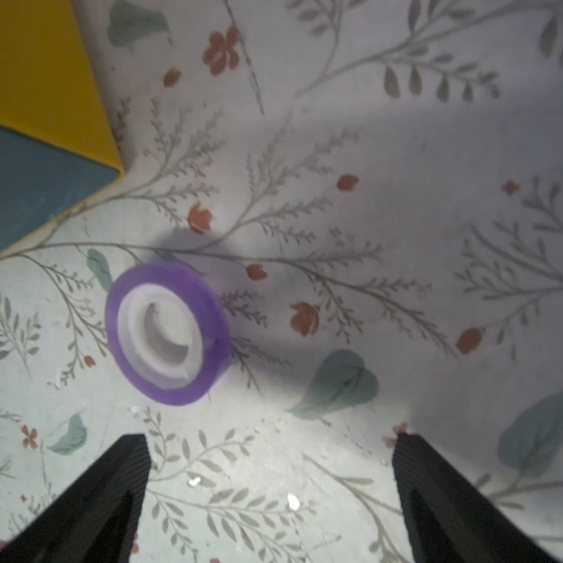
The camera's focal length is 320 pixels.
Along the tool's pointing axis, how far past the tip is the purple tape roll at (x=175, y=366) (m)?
about 0.040 meters

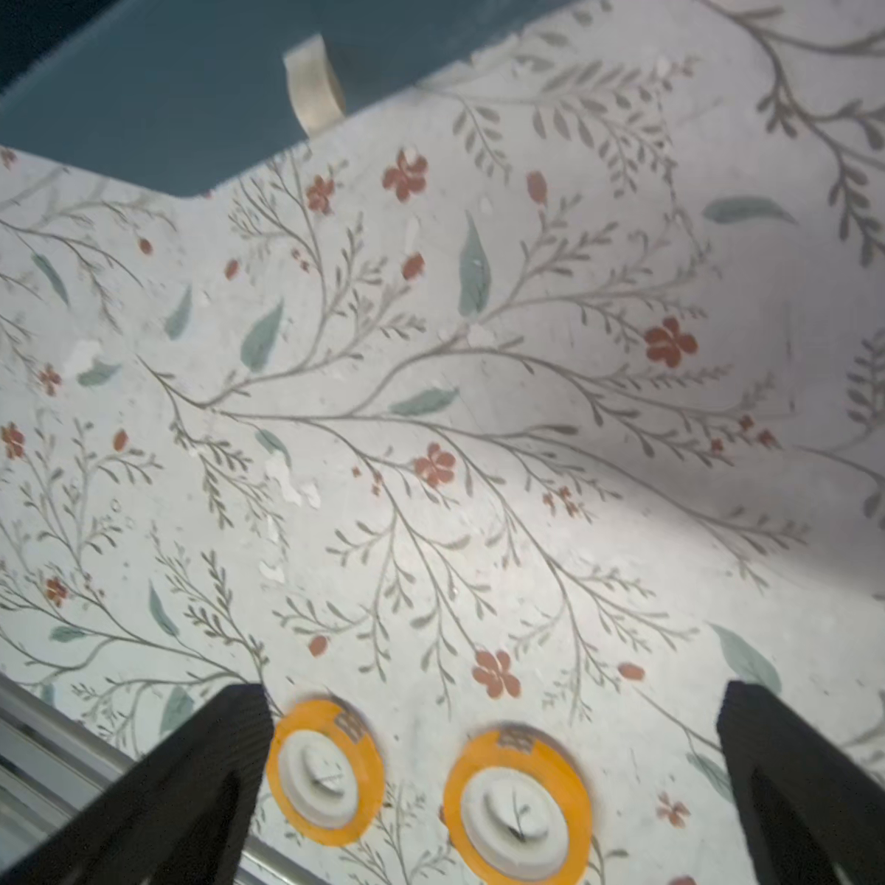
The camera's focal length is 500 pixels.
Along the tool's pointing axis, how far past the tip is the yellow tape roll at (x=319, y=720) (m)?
about 0.070 meters

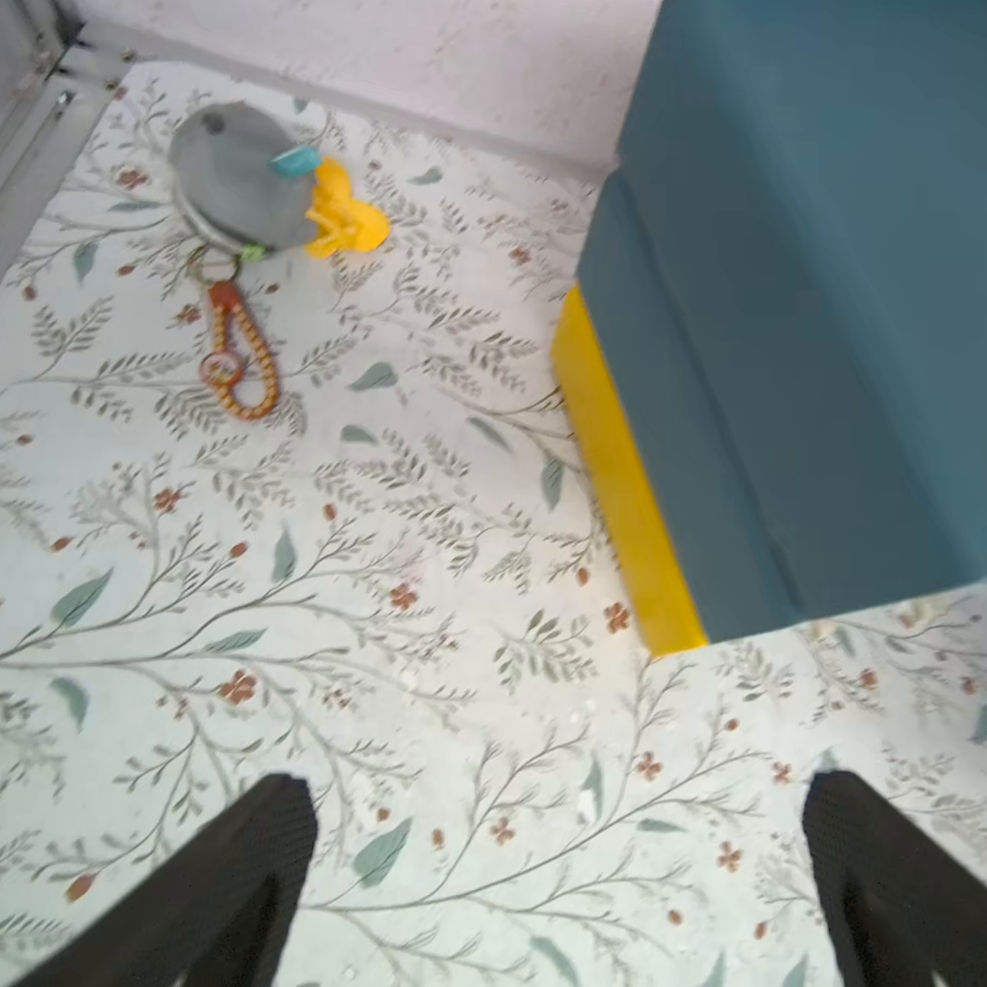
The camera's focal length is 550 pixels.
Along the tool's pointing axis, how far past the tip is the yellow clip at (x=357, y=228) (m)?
about 0.351 meters

